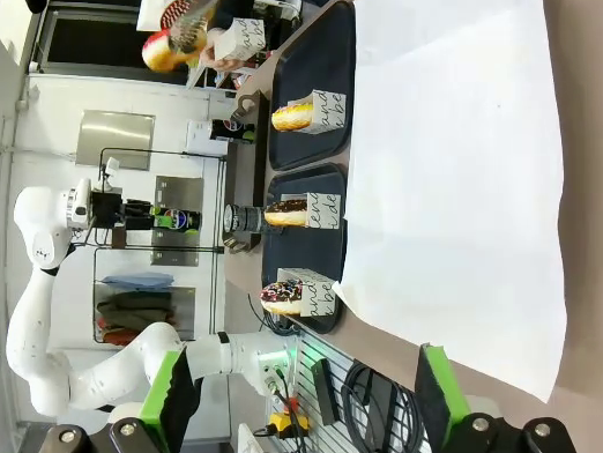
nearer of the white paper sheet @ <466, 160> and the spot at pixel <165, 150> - the white paper sheet @ <466, 160>
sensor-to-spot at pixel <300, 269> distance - 66.6 cm
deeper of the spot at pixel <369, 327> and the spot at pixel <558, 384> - the spot at pixel <369, 327>
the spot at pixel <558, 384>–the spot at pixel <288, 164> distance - 56.9 cm
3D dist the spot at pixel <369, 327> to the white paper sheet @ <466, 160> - 25.6 cm
